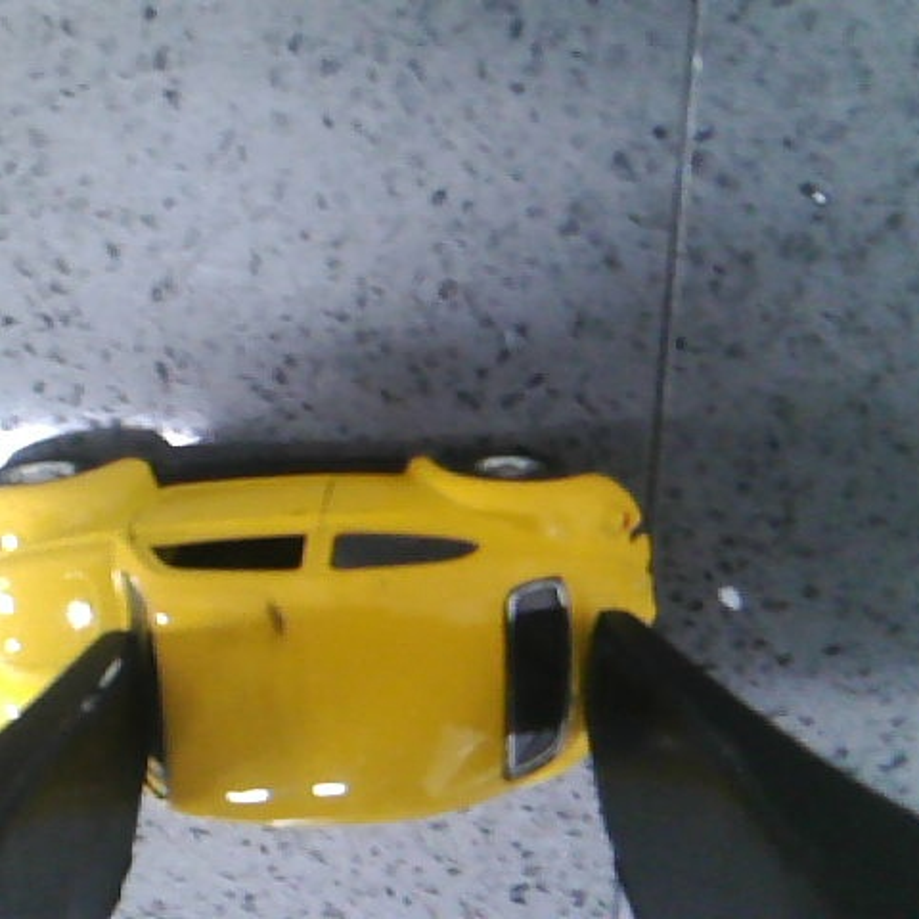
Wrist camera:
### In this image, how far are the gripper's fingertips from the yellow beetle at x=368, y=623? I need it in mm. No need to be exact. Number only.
11

